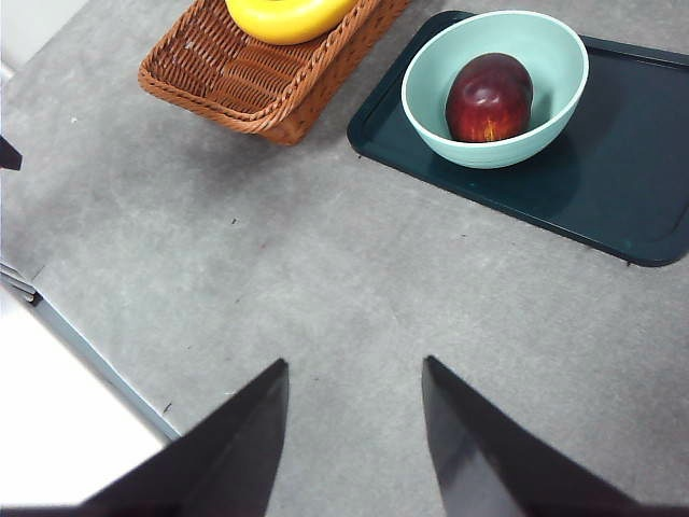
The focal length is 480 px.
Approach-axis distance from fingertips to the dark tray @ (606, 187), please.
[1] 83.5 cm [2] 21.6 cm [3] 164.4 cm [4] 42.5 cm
2
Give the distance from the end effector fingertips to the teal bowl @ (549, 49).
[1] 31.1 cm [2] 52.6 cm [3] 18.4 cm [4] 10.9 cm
1
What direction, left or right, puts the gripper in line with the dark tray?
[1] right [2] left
1
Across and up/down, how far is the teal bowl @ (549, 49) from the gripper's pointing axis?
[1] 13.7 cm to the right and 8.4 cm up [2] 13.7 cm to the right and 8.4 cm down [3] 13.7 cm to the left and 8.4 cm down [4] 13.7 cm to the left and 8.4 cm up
1
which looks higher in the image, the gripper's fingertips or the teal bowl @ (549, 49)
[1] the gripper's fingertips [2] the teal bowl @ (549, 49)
2
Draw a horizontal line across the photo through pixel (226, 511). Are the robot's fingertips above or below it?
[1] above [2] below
1
